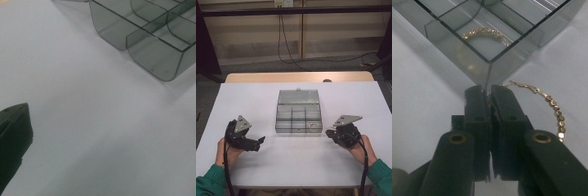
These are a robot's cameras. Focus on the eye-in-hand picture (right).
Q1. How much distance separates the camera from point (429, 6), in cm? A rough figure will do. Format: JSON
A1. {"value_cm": 19}

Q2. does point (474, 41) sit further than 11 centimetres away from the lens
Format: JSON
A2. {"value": true}

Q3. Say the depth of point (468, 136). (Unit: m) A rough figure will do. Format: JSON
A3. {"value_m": 0.07}

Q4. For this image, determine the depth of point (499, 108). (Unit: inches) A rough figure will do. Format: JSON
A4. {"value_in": 3}

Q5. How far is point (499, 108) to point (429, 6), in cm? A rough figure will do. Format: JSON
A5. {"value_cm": 15}

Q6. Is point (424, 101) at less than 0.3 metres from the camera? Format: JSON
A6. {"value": true}

